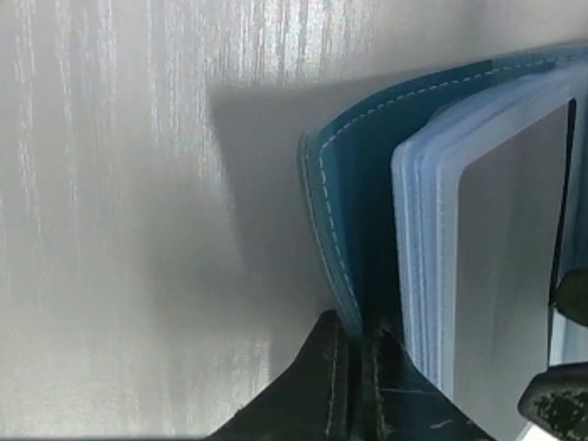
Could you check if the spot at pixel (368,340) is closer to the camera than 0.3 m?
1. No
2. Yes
2
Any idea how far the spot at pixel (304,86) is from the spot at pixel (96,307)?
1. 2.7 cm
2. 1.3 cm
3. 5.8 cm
3
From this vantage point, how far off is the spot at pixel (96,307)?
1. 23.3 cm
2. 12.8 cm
2
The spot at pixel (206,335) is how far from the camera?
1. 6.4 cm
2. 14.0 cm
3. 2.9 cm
2
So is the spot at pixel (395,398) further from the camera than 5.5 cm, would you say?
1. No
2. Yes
2
